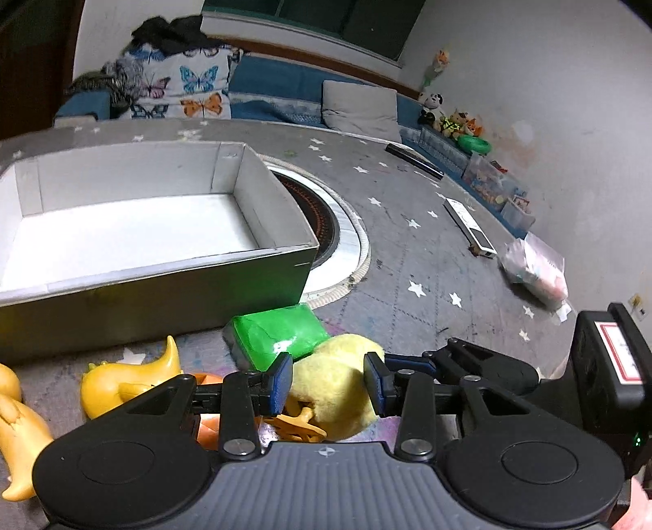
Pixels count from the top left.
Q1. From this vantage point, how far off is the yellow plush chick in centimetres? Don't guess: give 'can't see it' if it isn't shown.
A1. approximately 14.6 centimeters

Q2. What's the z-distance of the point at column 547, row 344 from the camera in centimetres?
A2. approximately 36.2 centimeters

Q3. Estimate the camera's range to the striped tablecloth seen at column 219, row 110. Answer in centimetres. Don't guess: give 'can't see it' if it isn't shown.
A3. can't see it

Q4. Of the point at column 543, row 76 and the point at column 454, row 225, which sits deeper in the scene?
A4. the point at column 543, row 76

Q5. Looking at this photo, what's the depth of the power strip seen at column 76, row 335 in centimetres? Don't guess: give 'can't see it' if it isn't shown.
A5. can't see it

